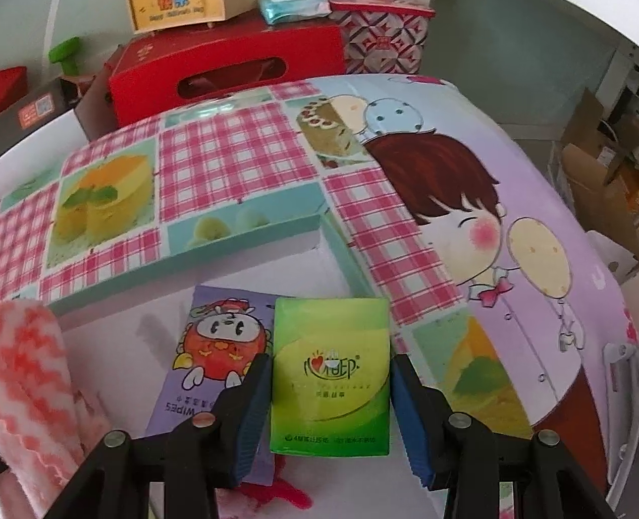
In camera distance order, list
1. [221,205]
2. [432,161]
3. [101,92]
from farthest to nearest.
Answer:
[101,92], [432,161], [221,205]

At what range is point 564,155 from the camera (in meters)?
0.347

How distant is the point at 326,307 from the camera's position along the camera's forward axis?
0.393 feet

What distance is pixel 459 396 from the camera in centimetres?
14.1

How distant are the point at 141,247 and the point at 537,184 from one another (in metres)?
0.328

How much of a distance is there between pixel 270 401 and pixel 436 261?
0.437ft

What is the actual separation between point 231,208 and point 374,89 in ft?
0.697

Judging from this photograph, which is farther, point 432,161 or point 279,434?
point 432,161

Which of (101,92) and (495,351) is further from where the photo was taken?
(101,92)

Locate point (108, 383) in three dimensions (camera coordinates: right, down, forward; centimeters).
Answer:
(-12.4, 6.9, 13.9)

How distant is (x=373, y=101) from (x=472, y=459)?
0.309 metres

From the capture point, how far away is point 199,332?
0.138 meters

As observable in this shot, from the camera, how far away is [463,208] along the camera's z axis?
20.9cm

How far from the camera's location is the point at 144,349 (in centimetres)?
15.2

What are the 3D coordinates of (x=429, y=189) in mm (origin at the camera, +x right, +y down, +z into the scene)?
(82, -53, 219)

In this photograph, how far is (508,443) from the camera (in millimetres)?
65

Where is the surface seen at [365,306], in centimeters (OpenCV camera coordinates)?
(1.8, 1.8, 11.8)

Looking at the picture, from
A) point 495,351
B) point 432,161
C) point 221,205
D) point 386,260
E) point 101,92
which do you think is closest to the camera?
point 495,351

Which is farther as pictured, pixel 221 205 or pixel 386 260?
pixel 221 205

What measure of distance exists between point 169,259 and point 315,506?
0.483 ft

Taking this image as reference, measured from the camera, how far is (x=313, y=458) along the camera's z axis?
126mm

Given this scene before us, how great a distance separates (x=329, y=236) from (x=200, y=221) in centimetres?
9.4

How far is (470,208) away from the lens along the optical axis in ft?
0.685
